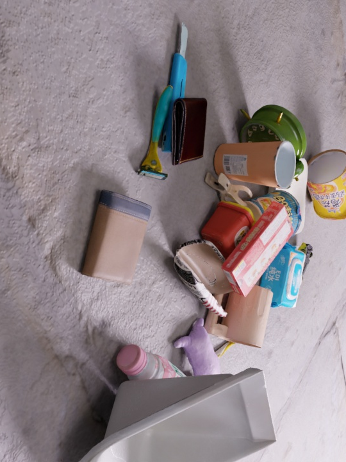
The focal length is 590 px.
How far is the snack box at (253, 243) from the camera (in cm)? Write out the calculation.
Opposite edges: (286, 210), (230, 285)
Physical span ≈ 15.7 cm
Span in pixels = √((286 - 230)² + (285 - 210)²) = 94 px
Distance = focal length × physical span / span in pixels = 590 × 15.7 / 94 = 98.5 cm
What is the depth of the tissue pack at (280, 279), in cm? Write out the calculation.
Opposite edges: (289, 243), (272, 307)
Physical span ≈ 13.8 cm
Span in pixels = √((289 - 272)² + (307 - 243)²) = 66 px
Distance = focal length × physical span / span in pixels = 590 × 13.8 / 66 = 123.4 cm
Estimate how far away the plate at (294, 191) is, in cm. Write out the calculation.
Opposite edges: (300, 158), (295, 234)
Physical span ≈ 15.7 cm
Span in pixels = √((300 - 295)² + (234 - 158)²) = 76 px
Distance = focal length × physical span / span in pixels = 590 × 15.7 / 76 = 121.9 cm
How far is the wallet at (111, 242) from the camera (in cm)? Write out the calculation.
Opposite edges: (126, 196), (105, 279)
Physical span ≈ 11.5 cm
Span in pixels = √((126 - 105)² + (279 - 196)²) = 86 px
Distance = focal length × physical span / span in pixels = 590 × 11.5 / 86 = 78.9 cm
